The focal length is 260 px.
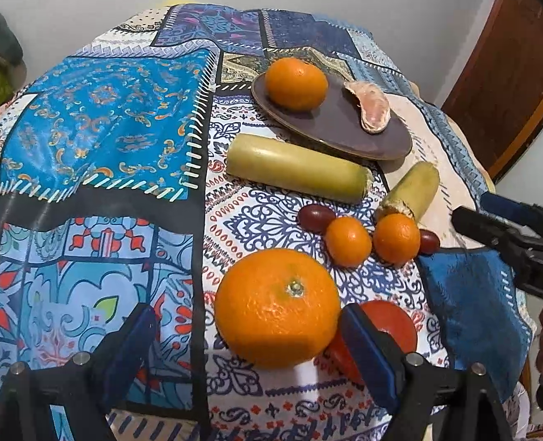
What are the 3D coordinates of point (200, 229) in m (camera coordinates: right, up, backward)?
(-0.047, -0.006, -0.164)

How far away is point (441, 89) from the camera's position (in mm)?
1669

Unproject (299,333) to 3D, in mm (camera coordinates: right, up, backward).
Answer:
(13, -47, -100)

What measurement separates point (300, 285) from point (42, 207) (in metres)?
0.210

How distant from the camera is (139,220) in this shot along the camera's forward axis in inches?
5.77

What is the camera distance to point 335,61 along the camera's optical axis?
40.1 cm

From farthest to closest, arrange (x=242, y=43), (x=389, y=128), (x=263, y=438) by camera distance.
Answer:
(x=242, y=43) > (x=389, y=128) > (x=263, y=438)

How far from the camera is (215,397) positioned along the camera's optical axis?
0.100m

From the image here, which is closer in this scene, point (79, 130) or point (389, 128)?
point (79, 130)

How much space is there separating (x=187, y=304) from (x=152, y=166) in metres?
0.124

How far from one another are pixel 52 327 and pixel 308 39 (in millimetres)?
564

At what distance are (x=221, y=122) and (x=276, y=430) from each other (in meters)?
0.240

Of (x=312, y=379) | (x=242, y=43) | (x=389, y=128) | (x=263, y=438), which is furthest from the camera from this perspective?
(x=242, y=43)

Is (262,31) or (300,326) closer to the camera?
(300,326)

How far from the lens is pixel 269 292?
106mm

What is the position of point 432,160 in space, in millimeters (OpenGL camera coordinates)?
(218, 83, -288)

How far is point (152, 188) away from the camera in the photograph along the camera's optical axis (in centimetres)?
17.2

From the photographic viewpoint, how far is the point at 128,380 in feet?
0.218

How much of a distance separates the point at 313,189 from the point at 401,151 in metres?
0.128

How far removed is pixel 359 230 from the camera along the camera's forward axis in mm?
157

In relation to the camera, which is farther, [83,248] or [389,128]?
[389,128]

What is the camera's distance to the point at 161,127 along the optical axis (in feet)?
0.708

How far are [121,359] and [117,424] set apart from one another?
0.070m
